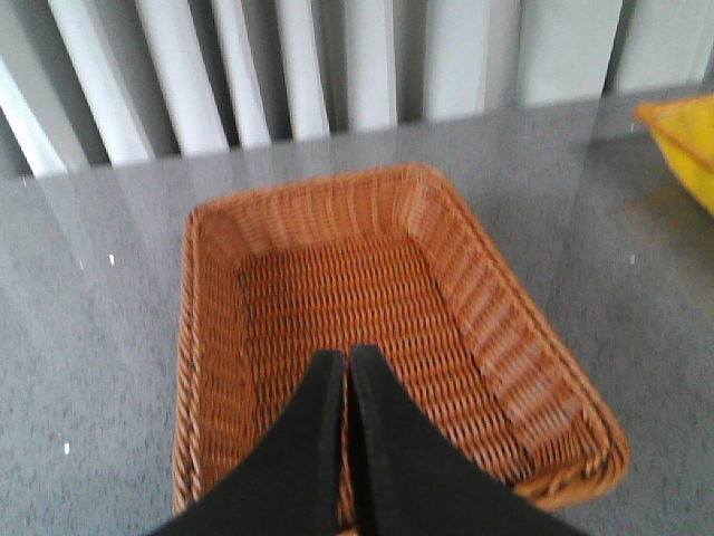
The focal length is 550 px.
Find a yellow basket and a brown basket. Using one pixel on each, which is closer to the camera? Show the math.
Yellow basket: at (681, 123), depth: about 59.1 cm
Brown basket: at (373, 256), depth: about 50.5 cm
Compare the depths: 50.5 < 59.1
Answer: brown basket
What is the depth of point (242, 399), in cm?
38.3
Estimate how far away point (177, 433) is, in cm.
31.6
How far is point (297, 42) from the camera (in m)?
0.626
